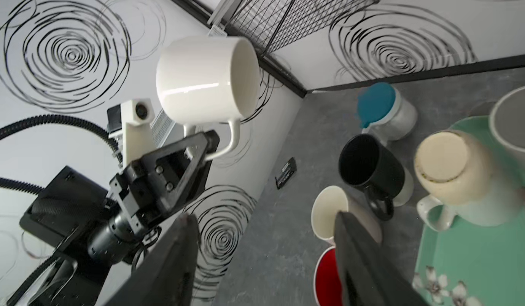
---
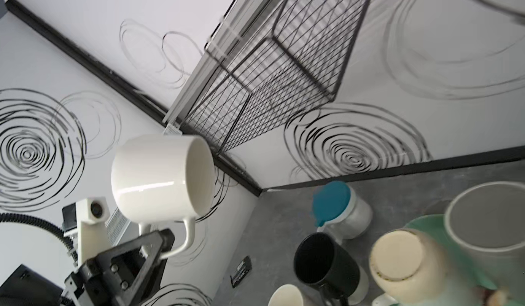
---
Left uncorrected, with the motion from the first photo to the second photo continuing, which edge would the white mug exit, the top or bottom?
Bottom.
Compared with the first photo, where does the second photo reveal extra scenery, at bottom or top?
Top.
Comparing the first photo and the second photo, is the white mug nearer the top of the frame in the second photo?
No.
